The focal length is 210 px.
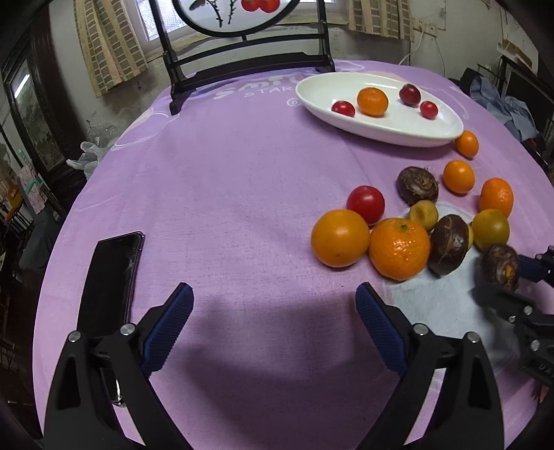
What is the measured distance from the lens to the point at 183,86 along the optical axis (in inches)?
15.12

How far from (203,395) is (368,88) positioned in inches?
14.27

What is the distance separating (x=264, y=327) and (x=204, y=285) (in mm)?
53

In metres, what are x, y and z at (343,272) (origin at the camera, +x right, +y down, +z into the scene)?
(0.047, 0.030, 0.135)

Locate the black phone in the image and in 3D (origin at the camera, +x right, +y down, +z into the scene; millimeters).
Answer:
[111, 280], at (-146, 48, 146)

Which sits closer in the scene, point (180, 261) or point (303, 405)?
point (303, 405)

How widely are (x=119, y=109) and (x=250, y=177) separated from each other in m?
1.29

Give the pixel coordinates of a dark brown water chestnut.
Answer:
(500, 265)

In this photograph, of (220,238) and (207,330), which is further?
(220,238)

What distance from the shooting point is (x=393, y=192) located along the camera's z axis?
0.547ft

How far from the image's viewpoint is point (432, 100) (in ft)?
0.78

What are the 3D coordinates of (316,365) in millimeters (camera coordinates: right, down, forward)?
(25, 80, 103)

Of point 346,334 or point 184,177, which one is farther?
point 184,177

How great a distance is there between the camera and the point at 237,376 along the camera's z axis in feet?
0.34

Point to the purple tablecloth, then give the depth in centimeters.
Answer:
(225, 180), 20.1 centimeters

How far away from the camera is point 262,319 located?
124 mm

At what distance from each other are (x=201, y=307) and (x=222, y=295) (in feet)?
0.06

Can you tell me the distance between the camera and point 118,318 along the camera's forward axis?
0.412 ft

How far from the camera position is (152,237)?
173 mm

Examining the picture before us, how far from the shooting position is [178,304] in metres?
0.09
